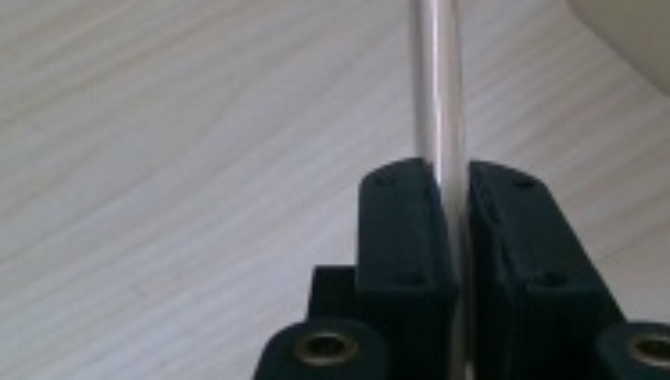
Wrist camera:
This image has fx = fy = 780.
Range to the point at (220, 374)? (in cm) 21.7
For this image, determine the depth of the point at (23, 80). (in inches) 11.2
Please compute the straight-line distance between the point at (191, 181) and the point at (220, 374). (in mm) 66
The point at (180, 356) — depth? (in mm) 222
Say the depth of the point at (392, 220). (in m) 0.094
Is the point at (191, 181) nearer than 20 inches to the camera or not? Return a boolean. true
